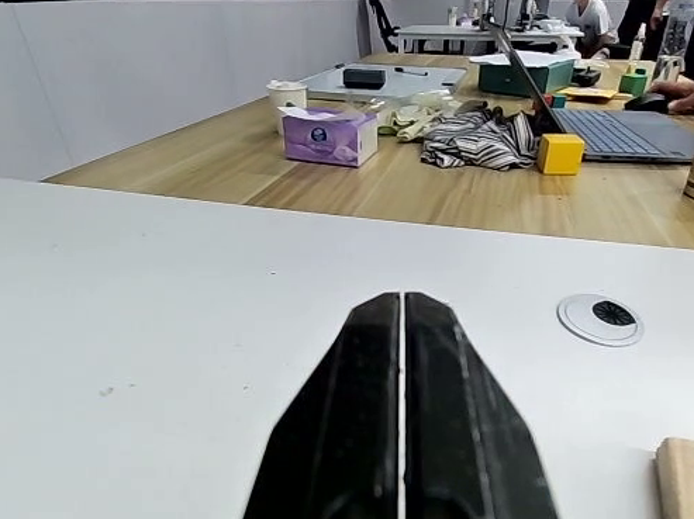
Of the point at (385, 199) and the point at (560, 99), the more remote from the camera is the point at (560, 99).
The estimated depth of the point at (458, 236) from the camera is 39.8 cm.
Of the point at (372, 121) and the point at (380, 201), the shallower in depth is the point at (380, 201).
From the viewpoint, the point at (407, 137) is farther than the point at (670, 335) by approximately 40.4 cm.
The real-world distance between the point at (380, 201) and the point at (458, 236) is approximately 12.8 cm.
